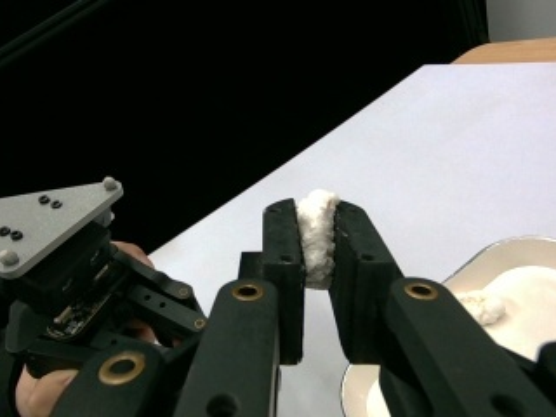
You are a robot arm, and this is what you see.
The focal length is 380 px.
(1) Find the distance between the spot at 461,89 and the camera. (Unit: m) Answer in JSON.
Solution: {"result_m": 0.444}
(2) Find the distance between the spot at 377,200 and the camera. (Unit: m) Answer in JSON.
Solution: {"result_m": 0.350}
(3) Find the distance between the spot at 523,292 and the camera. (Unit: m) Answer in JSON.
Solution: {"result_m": 0.209}
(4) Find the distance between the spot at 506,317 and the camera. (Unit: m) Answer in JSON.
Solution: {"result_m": 0.203}
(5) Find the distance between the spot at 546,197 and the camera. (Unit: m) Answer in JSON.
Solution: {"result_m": 0.256}
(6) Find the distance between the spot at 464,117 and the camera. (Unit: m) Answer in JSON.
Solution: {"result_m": 0.390}
